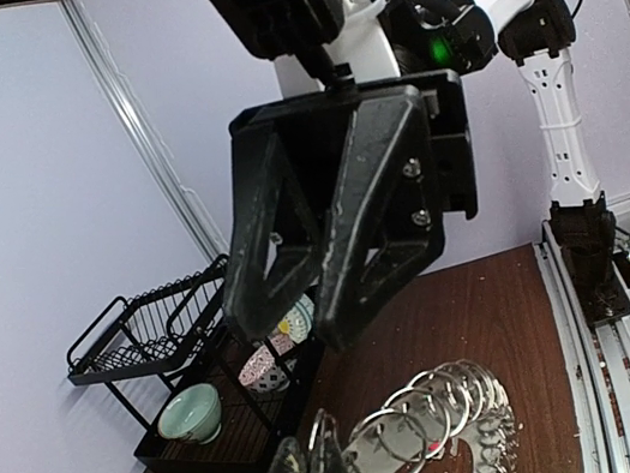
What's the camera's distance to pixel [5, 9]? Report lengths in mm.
It's about 600 millimeters away.

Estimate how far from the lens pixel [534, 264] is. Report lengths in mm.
It's 623 millimeters away.

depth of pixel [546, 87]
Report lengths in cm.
Roughly 40.0 centimeters from the viewpoint.

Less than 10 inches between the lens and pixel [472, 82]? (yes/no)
no

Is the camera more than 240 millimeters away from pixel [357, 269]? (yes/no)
no

